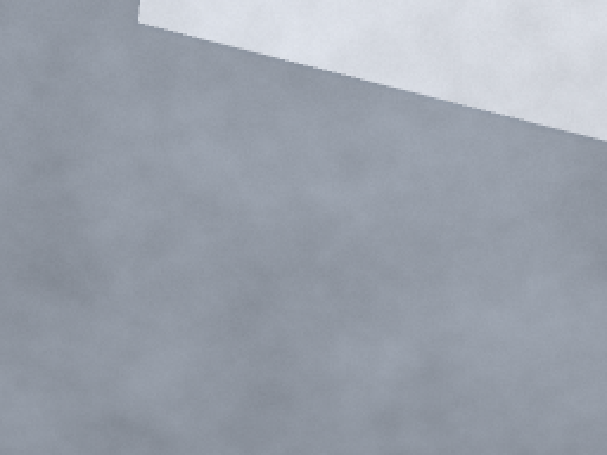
**is the spot at pixel (x=344, y=404) more distant from the lens than the spot at pixel (x=413, y=100)
Yes or no?**
yes

**How far is the spot at pixel (x=475, y=323) from me, looking through this camera?**
approx. 40 cm

**The spot at pixel (x=413, y=100) from the spot at pixel (x=344, y=404), distance?**
approx. 14 cm

**Find the depth of the spot at pixel (x=340, y=181).**
approx. 37 cm

